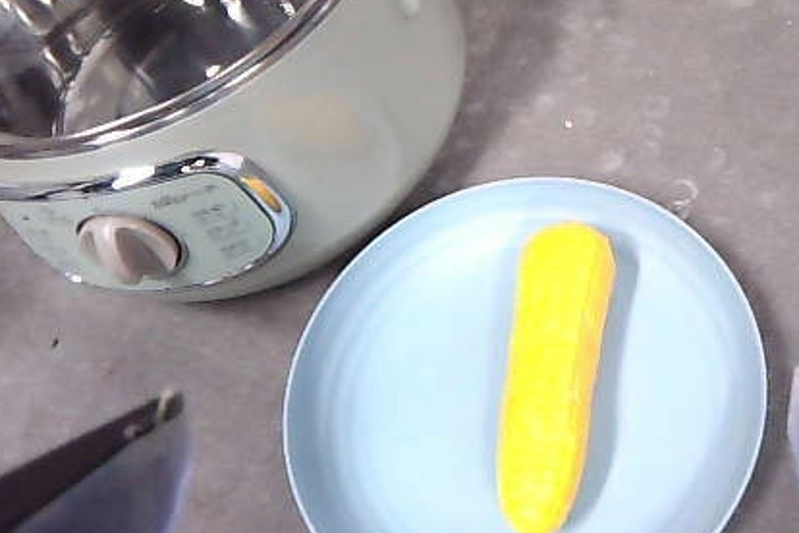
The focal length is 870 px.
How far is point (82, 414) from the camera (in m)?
0.423
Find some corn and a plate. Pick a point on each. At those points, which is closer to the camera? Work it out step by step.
Corn: pixel (554, 377), depth ~ 34.1 cm
Plate: pixel (388, 406), depth ~ 38.2 cm
Depths: 34.1 < 38.2
Answer: corn
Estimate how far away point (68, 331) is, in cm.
45.3
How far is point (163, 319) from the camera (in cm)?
44.3
